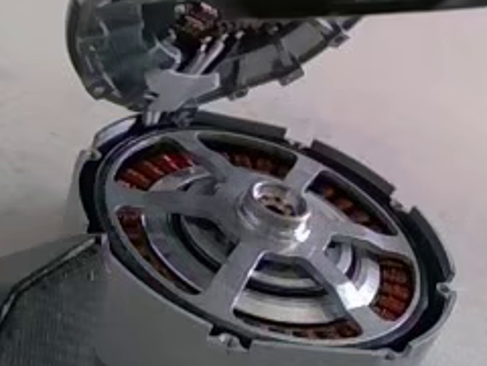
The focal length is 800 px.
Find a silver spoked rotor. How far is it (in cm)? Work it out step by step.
Position in the image: (260, 234)
Edges: (101, 206), (423, 273)
Apparent span = sqrt((423 - 101)**2 + (273 - 206)**2) = 329 px
Physical span ~ 8.1 cm
Depth = focal length * physical span / apparent span = 800 * 8.1 / 329 = 19.7 cm
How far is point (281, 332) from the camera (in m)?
0.164
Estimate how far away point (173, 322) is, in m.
0.157
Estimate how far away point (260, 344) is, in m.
0.157
